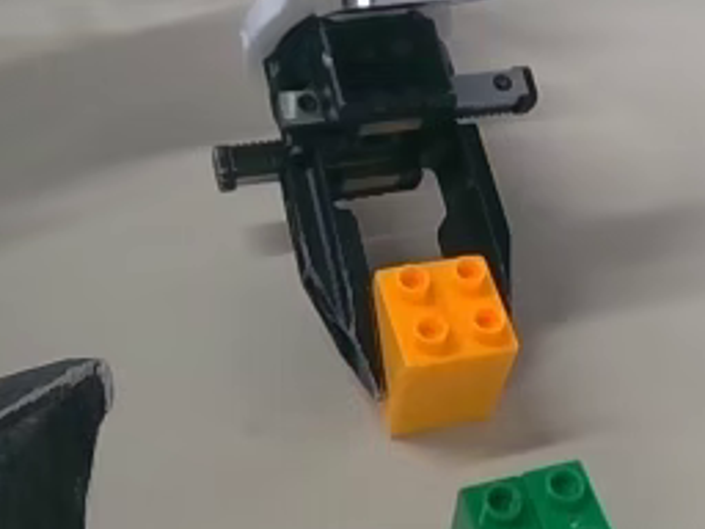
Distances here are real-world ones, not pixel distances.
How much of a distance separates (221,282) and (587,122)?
0.140m

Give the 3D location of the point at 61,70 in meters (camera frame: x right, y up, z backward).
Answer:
(-0.102, 0.068, -0.390)

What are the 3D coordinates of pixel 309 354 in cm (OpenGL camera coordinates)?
(-1.2, -2.6, -31.3)

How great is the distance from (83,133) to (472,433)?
0.169 meters

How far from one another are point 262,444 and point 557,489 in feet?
0.277

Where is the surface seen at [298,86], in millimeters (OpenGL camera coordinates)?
(-14, 49, -308)

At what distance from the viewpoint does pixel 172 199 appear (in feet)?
1.155

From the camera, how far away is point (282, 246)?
0.340 metres

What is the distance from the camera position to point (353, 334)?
28.8 centimetres

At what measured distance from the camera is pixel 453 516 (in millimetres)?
257

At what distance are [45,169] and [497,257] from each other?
154 millimetres

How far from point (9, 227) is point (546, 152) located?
0.176 metres

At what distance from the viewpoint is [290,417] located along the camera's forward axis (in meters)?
0.299

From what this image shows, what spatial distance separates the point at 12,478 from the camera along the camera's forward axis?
0.078 metres

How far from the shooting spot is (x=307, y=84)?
0.306 meters

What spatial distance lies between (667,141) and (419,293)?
0.141 metres

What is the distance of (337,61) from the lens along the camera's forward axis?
299 mm

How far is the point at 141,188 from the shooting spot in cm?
35.5

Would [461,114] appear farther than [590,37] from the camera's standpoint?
No
